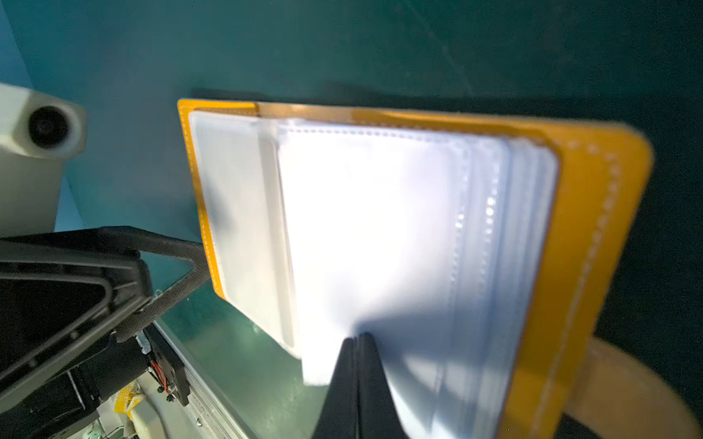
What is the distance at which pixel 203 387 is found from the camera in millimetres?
309

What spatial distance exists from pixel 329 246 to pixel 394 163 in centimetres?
3.5

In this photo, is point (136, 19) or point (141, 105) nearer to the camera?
point (136, 19)

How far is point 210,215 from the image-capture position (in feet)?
0.452

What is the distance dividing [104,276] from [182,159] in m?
0.072

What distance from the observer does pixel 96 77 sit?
0.211 metres

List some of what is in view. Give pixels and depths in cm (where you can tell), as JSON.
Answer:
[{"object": "orange cover", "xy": [585, 264], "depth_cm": 5.4}, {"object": "clear sleeve page", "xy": [372, 230]}]

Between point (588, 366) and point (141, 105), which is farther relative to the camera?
point (141, 105)

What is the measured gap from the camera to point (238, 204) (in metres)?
0.118

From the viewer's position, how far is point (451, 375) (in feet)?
0.258

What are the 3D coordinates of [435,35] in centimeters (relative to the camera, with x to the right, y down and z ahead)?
(1.9, -3.9, 5.9)

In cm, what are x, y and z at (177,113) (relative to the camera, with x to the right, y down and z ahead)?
(-9.5, -5.5, 14.6)

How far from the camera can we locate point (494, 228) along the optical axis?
0.060 meters

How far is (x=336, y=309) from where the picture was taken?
0.319 feet

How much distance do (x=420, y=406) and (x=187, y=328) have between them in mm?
265

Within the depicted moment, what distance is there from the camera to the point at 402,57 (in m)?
0.065

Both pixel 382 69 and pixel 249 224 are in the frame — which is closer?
pixel 382 69

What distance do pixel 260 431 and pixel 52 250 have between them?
198mm
